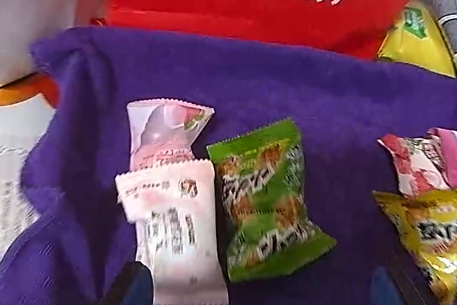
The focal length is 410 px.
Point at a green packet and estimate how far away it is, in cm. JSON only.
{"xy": [270, 214], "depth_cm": 20.6}
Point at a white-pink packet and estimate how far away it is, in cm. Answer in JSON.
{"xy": [176, 228], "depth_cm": 19.9}
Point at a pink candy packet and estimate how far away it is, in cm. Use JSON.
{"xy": [163, 127], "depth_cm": 23.4}
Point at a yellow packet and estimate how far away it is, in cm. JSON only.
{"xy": [438, 234], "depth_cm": 23.3}
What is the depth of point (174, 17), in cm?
26.9
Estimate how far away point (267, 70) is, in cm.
30.1
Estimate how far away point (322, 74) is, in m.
0.315
